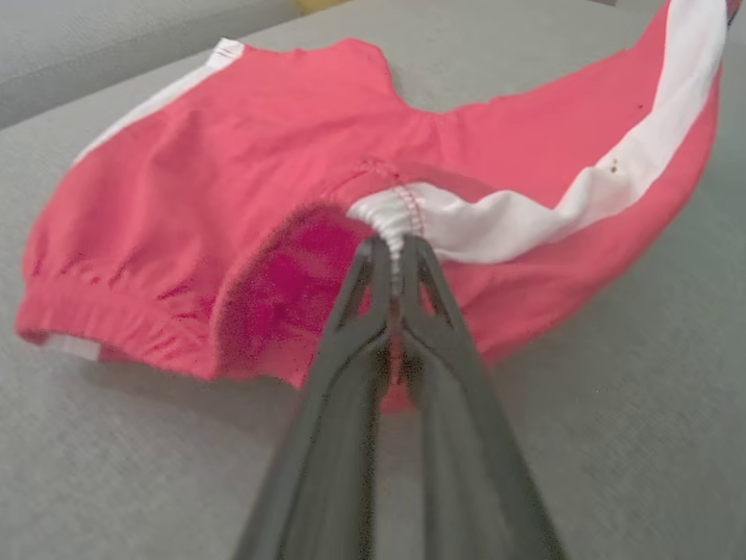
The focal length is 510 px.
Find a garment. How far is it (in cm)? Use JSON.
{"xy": [213, 209], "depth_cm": 23.7}
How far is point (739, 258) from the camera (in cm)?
27.8
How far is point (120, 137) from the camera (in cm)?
25.4
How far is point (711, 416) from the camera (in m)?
0.210
